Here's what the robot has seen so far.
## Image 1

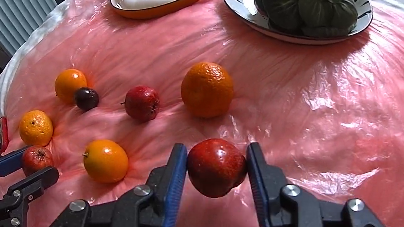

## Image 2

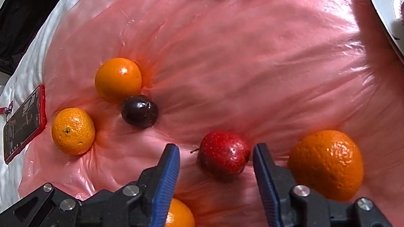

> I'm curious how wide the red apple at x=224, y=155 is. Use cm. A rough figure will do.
3 centimeters.
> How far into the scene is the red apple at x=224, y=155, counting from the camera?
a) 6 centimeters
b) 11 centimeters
b) 11 centimeters
